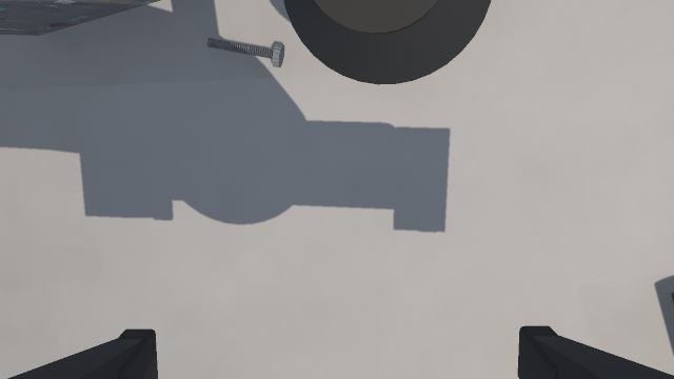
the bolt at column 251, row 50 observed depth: 0.239 meters
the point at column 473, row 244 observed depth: 0.253 meters
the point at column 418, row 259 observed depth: 0.257 meters
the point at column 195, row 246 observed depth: 0.270 meters
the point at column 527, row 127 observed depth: 0.238 meters
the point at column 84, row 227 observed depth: 0.275 meters
